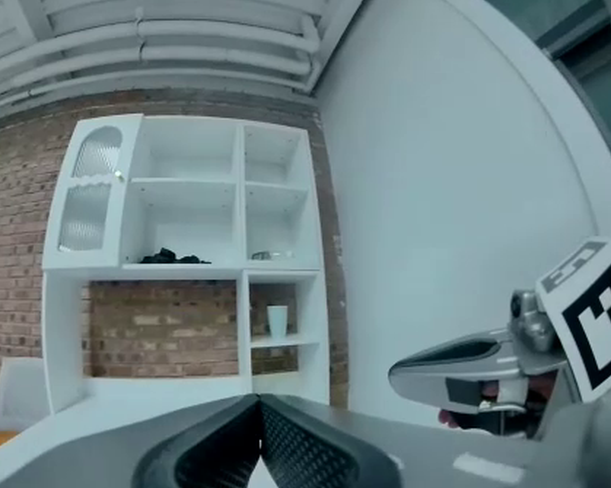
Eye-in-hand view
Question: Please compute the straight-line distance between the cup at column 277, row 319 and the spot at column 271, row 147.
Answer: My estimate is 0.836 meters.

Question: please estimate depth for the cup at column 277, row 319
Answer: Estimated at 0.797 meters.

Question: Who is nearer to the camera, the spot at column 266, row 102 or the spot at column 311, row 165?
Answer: The spot at column 311, row 165, by the look of it.

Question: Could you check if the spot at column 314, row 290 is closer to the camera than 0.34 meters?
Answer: No.

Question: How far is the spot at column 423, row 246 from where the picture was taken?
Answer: It's 0.850 meters away.

